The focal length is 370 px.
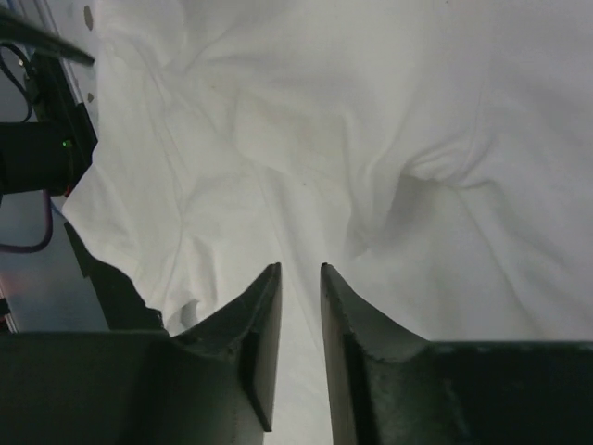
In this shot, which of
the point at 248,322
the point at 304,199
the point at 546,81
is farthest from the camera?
the point at 304,199

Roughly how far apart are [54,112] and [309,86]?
308 millimetres

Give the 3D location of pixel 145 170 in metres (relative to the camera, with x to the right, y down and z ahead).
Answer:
(-0.130, -0.048, 0.298)

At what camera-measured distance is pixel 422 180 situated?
0.164 metres

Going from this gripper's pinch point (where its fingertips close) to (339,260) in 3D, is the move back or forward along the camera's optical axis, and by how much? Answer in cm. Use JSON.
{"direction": "forward", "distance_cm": 5.2}

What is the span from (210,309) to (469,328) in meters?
0.194

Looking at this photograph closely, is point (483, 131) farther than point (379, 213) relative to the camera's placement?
No

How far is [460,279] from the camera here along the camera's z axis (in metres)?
0.163

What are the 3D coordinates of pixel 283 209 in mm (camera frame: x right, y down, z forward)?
(-12, -11, 217)

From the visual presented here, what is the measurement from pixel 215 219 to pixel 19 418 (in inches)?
9.20

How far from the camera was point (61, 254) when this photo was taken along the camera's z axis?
0.465 m

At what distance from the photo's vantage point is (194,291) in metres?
0.289

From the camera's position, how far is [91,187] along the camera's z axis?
0.347 metres

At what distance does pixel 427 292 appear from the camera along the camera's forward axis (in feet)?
0.573

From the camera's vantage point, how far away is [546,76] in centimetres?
12.8

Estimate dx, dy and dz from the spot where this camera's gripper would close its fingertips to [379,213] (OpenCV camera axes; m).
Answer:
(0.039, -0.025, 0.031)

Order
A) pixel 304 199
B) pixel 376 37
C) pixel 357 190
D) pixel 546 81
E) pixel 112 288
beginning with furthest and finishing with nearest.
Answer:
pixel 112 288 > pixel 304 199 > pixel 357 190 > pixel 376 37 > pixel 546 81

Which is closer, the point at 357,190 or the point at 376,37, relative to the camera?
the point at 376,37

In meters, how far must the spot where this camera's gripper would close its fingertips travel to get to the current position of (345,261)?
0.056

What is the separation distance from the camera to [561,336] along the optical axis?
0.473 feet

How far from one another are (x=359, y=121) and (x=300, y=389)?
0.178 meters

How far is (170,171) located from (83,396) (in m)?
0.268

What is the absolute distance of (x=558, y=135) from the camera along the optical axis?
13.0 cm

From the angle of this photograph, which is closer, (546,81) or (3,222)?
(546,81)

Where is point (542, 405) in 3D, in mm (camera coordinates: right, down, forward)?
(20, 15, 30)

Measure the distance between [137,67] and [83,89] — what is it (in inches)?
3.91

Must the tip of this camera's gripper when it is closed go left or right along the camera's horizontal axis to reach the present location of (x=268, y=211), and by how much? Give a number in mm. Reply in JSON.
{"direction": "left", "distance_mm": 21}
